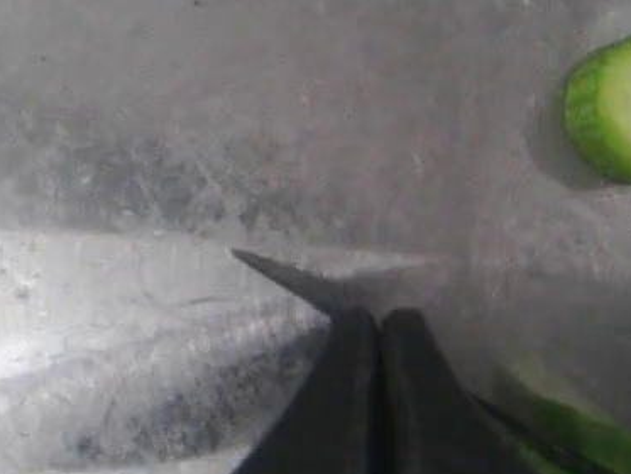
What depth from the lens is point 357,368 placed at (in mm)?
99

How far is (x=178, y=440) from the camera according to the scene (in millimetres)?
133

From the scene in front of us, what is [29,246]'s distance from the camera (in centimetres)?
12.9

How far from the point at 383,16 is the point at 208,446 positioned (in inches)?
2.88

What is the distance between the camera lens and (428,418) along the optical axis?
8.8cm

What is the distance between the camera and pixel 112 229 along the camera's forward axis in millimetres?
130

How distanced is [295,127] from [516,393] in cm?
5.7

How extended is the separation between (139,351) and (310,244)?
30mm

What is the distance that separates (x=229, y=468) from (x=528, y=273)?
5.7cm

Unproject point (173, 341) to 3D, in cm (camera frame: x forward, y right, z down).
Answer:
(13.1, -2.2, 1.6)

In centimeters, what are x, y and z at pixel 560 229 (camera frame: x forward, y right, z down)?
(13.9, 4.1, -0.1)

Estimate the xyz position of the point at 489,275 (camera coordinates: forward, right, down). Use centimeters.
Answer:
(13.7, 2.9, 0.6)

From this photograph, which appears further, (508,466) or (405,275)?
(405,275)

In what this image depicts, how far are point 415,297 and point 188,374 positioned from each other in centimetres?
3.7

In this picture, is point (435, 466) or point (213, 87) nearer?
point (435, 466)

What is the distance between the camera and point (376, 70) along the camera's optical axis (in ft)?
0.44

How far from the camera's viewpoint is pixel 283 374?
0.439 feet

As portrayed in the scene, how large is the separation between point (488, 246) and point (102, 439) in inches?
2.62

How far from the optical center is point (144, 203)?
13.0 cm

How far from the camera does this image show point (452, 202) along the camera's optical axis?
13.6cm
